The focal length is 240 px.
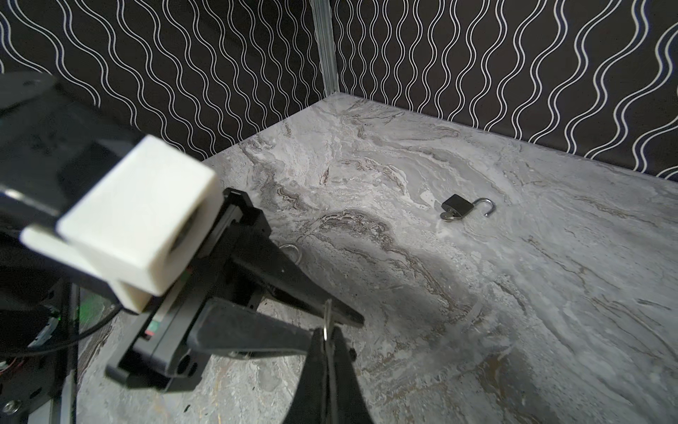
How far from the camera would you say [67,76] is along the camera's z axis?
42.7 centimetres

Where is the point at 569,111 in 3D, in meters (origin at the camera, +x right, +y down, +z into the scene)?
(0.409, -0.148, 0.398)

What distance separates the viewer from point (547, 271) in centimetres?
26.7

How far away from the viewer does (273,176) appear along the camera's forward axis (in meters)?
0.485

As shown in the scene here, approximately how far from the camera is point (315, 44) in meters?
0.718

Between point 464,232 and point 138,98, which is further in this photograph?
point 138,98

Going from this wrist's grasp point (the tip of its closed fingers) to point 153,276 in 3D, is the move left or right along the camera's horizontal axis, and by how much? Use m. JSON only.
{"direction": "left", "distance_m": 0.045}

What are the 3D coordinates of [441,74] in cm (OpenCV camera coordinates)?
(25.7, -27.5, 52.7)

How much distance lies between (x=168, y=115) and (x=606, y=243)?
784 millimetres

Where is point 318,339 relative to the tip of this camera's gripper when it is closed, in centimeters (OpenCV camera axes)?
(-0.2, -0.6, -1.1)

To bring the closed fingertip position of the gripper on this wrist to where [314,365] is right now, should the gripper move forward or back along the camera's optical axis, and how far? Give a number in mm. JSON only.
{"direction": "back", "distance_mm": 22}

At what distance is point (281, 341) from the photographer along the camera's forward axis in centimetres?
11.3

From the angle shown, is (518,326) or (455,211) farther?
(455,211)

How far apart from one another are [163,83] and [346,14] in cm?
48.8

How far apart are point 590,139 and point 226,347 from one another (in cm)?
58.6

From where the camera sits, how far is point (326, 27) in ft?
2.266

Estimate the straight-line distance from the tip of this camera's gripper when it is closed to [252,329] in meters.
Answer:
0.038

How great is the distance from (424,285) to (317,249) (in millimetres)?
146

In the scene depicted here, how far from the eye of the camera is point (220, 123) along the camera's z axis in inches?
24.99

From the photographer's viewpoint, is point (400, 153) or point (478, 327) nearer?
point (478, 327)

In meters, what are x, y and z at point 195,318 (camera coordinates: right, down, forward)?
(-0.061, 0.049, 0.110)

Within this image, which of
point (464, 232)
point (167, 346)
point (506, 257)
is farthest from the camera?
point (464, 232)

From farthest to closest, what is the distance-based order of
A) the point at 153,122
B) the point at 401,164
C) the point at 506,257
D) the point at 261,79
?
the point at 261,79 → the point at 153,122 → the point at 401,164 → the point at 506,257

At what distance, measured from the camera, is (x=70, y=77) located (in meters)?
0.429

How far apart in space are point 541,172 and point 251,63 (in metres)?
0.662

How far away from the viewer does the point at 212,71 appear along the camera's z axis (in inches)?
22.47

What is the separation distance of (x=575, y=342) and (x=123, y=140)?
1.147 ft
